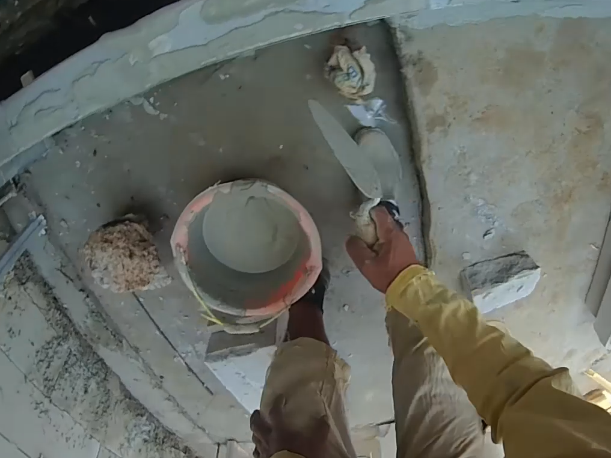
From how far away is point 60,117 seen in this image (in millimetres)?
481

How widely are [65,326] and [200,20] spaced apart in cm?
102.6

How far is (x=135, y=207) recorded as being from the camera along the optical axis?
33.53 inches

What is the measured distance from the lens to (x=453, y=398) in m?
0.48

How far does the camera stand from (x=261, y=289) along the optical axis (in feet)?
2.59

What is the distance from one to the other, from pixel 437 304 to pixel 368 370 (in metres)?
0.81

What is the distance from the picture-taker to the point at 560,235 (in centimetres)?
86.1

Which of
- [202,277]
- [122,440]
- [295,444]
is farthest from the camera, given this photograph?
[122,440]

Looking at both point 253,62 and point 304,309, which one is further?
point 304,309

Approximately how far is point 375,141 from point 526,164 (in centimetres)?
37.5

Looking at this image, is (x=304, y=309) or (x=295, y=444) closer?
(x=295, y=444)

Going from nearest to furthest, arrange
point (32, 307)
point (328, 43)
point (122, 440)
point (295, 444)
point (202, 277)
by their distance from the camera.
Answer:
point (295, 444)
point (328, 43)
point (202, 277)
point (32, 307)
point (122, 440)

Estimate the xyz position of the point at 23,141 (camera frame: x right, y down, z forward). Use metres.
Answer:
(-0.504, -0.143, 0.501)

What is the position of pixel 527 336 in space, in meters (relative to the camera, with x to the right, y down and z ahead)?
(0.751, 0.383, 1.068)

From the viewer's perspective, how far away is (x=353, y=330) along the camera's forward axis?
105.6 cm

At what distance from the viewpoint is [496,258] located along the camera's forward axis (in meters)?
0.89

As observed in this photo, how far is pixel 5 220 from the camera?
2.609 feet

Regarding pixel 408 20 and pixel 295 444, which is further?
pixel 408 20

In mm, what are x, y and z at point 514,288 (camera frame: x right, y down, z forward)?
(528, 160, 827)

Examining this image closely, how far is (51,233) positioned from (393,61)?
0.98 m

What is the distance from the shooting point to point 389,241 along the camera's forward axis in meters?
0.47

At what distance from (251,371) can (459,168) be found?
0.68 meters

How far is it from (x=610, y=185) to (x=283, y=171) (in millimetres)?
907
